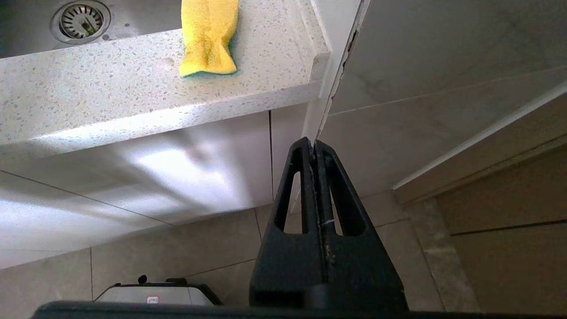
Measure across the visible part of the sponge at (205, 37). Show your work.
Actual size ~ 5.0 cm
Edge pixels: (183, 37), (230, 38)
Apparent size = sqrt((230 - 183)**2 + (38 - 37)**2) = 47 px
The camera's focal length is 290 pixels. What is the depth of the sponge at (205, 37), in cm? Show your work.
Distance from the camera = focal length * actual size / apparent size = 290 * 5.0 / 47 = 30.9 cm
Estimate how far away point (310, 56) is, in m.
0.29
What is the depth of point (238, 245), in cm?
113.6
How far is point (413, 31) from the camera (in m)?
0.24
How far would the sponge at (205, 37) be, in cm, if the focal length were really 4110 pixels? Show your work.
Distance from the camera = focal length * actual size / apparent size = 4110 * 5.0 / 47 = 437.2 cm
